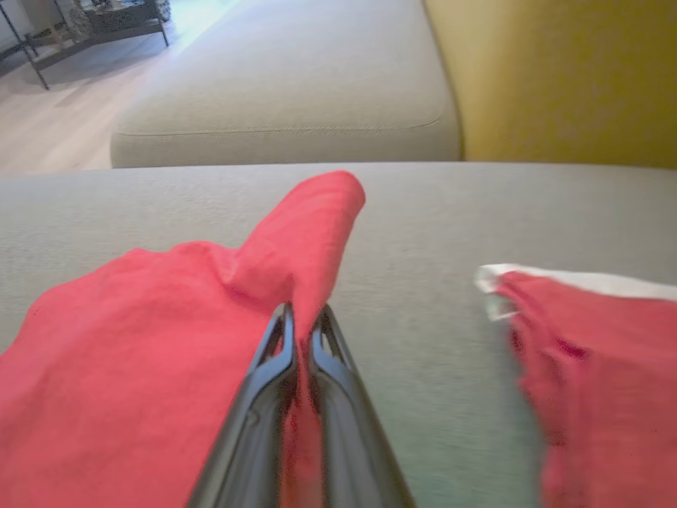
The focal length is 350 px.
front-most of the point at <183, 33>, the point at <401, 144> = point at <401, 144>
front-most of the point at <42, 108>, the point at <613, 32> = point at <613, 32>
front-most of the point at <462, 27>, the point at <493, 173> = point at <493, 173>
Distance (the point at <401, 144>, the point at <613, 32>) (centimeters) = 24.2
